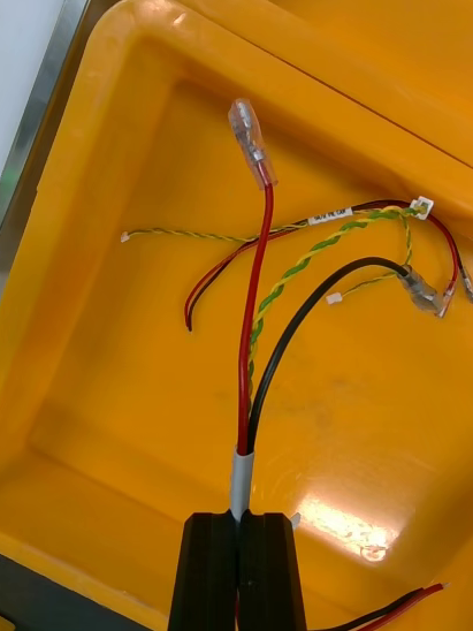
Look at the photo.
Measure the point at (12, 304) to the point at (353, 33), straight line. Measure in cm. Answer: 21.4 centimeters
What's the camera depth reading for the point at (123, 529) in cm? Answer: 30.7 centimeters
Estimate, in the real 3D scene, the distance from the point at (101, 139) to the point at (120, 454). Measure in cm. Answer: 21.3 centimeters
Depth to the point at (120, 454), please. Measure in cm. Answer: 31.7 centimeters
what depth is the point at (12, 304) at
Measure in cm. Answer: 21.7 centimeters
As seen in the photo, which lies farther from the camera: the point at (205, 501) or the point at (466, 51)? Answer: the point at (205, 501)
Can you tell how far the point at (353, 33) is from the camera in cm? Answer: 22.1 centimeters
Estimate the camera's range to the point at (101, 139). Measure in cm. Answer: 19.3 centimeters
